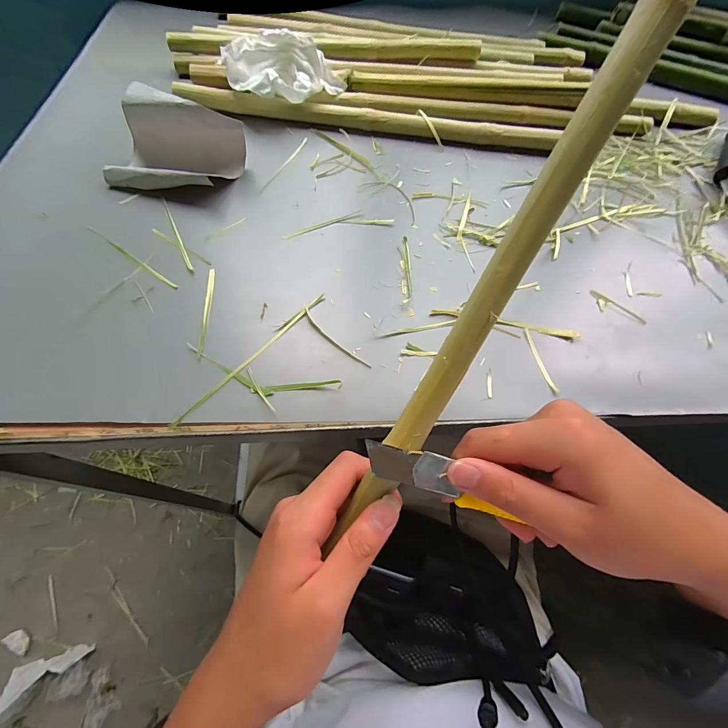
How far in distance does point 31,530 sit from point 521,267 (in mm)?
1248

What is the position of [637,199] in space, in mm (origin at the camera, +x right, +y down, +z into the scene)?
(286, -172, 378)

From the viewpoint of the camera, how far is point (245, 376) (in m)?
0.269

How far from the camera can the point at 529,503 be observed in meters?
0.177

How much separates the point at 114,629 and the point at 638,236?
122.0 cm

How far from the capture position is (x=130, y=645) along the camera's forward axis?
0.819m

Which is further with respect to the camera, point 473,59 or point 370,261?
point 473,59

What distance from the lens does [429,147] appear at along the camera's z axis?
1.332ft

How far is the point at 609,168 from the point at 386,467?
43.3 centimetres

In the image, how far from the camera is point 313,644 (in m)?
0.168

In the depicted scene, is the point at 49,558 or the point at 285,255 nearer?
the point at 285,255

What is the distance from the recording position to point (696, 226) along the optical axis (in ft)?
1.202

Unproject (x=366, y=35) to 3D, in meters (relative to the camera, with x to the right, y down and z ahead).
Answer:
(0.003, -0.432, 0.475)

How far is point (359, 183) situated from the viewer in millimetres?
379

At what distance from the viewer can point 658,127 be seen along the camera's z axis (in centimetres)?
43.4

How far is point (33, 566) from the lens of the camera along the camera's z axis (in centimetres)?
87.8

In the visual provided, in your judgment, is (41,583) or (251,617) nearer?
(251,617)

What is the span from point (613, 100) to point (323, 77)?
1.227ft

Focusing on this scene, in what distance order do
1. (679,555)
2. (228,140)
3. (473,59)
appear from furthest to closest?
1. (473,59)
2. (228,140)
3. (679,555)

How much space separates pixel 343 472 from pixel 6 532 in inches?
45.75

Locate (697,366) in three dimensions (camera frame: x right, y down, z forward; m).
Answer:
(0.273, 0.002, 0.295)

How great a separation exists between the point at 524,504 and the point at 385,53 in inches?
20.98

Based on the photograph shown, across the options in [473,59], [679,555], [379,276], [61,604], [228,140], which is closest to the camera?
[679,555]
